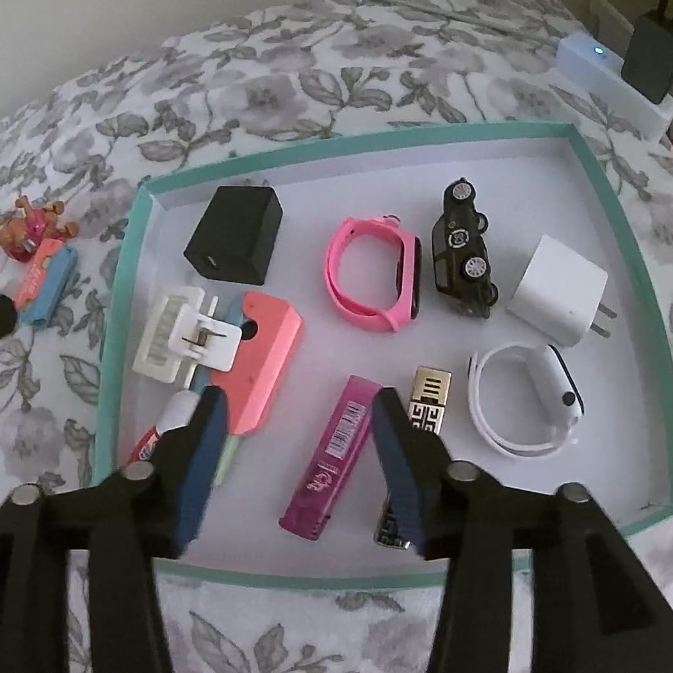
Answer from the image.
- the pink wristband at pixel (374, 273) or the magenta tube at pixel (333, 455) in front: magenta tube
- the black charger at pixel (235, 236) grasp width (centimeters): 4.5
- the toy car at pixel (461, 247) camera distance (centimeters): 17.1
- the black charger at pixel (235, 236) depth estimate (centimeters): 20.8
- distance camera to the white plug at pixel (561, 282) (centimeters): 15.5
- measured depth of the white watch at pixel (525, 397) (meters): 0.162
